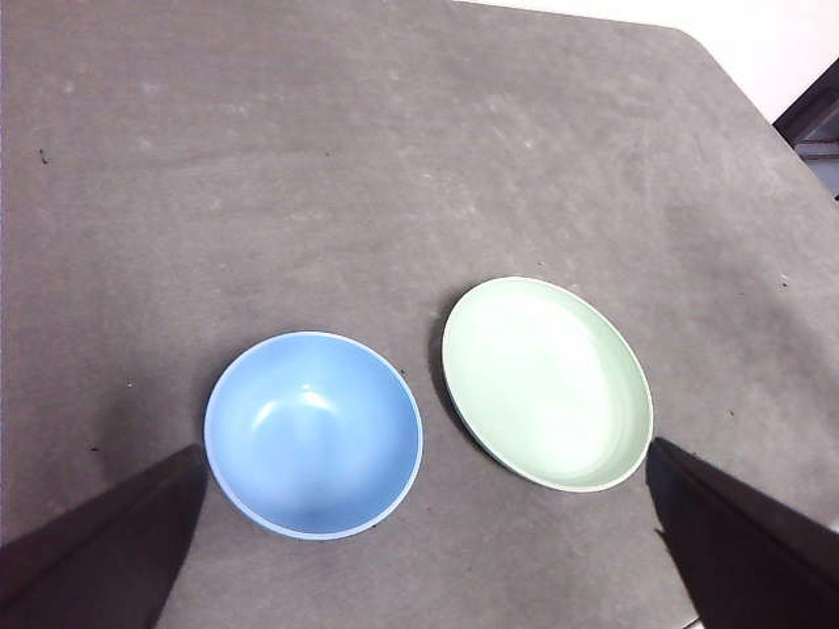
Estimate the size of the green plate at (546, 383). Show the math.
Physical size: about 19.8 cm
Edges: (464, 295), (629, 475)
Apparent size = sqrt((629 - 464)^2 + (475 - 295)^2) = 244 px
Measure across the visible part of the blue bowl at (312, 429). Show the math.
Physical size: about 13.4 cm
Edges: (205, 435), (421, 435)
Apparent size = 421 - 205 = 216 px
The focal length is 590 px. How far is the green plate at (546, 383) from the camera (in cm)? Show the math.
Distance from the camera = focal length * physical size / apparent size = 590 * 19.8 / 244 = 47.9 cm
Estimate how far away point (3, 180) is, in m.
0.444
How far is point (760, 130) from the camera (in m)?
0.988
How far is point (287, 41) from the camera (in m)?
0.656
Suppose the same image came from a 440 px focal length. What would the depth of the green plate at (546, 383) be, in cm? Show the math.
Distance from the camera = focal length * physical size / apparent size = 440 * 19.8 / 244 = 35.7 cm
